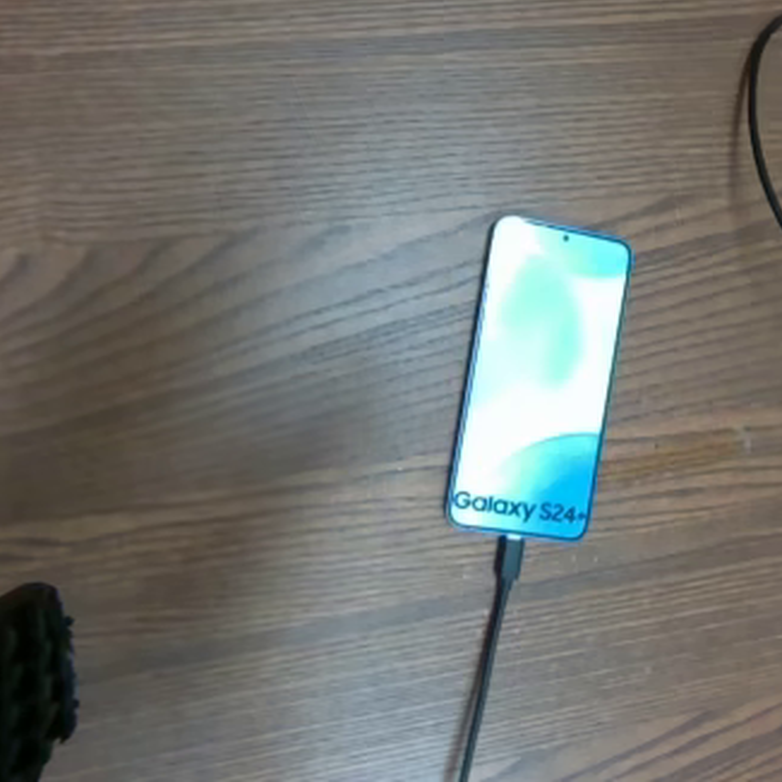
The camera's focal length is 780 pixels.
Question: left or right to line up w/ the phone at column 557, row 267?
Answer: Right.

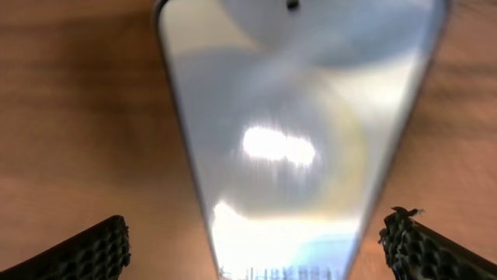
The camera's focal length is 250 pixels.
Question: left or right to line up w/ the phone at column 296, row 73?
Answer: Right.

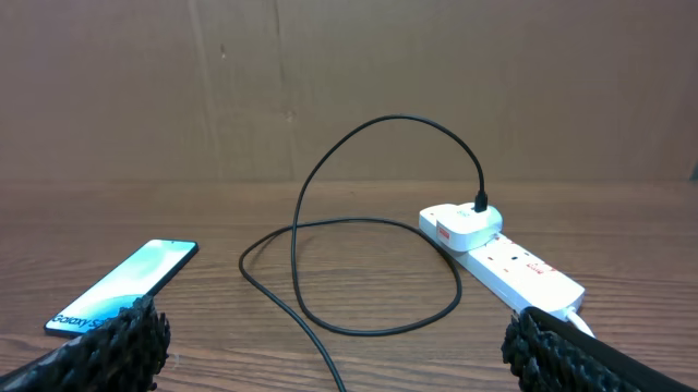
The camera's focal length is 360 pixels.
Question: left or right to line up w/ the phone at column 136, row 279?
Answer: Left.

